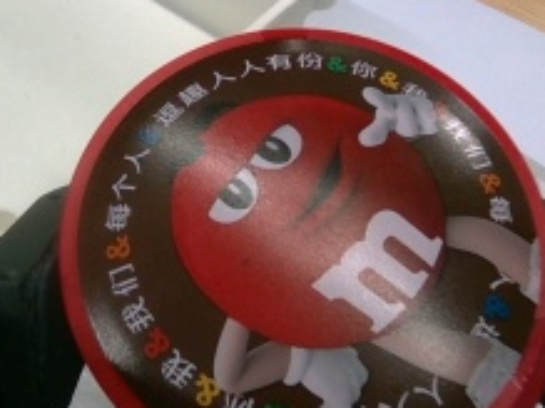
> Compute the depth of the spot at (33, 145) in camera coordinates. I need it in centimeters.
27.4
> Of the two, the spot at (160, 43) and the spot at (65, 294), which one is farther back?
spot at (160, 43)
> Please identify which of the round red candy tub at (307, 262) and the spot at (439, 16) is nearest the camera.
round red candy tub at (307, 262)
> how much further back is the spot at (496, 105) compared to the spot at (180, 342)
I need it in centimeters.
22.3
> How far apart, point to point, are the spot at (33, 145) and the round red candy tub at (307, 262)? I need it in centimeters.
24.0
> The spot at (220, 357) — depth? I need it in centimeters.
6.9
